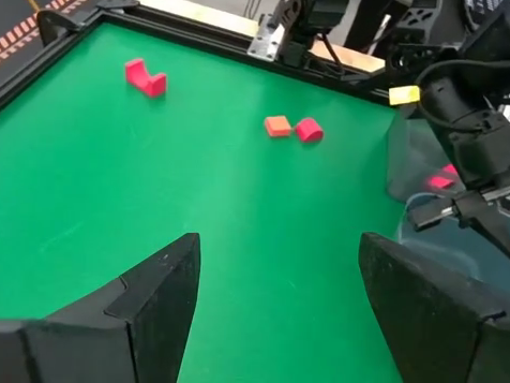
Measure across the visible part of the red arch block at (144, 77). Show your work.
Physical size ≈ 7.3 cm
Endpoints: (126, 65), (165, 90)
Apparent size = sqrt((165 - 126)^2 + (90 - 65)^2) = 46 px
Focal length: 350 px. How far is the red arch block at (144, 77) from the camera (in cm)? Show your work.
Depth = focal length * physical size / apparent size = 350 * 7.3 / 46 = 55.5 cm
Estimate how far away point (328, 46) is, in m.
0.632
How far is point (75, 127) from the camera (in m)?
0.480
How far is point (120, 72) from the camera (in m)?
0.571
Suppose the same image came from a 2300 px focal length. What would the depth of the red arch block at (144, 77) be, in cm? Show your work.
Depth = focal length * physical size / apparent size = 2300 * 7.3 / 46 = 365.0 cm
